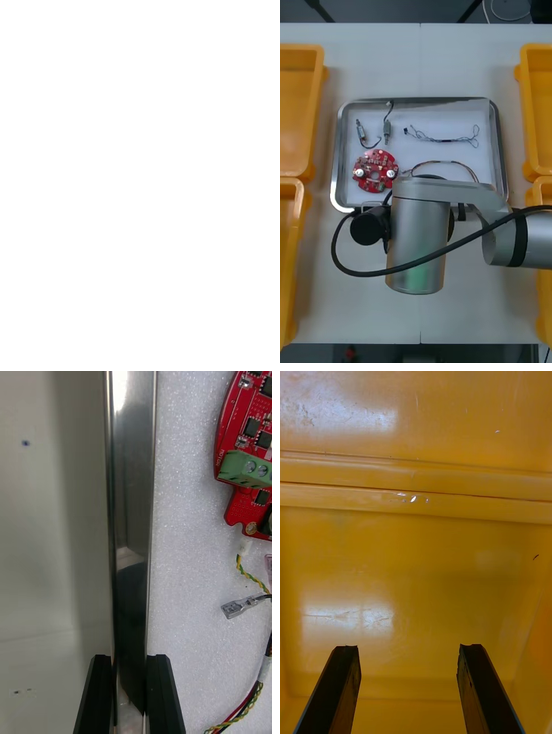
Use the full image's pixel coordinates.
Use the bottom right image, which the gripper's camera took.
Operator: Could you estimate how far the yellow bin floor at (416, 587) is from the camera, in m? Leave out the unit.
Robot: 0.24
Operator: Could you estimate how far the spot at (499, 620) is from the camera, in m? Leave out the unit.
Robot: 0.26
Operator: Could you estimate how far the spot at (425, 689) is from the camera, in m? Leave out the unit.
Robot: 0.30
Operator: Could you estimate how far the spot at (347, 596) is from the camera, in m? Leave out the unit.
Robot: 0.25
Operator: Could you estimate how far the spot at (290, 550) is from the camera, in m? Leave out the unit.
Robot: 0.23
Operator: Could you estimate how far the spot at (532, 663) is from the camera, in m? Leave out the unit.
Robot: 0.26
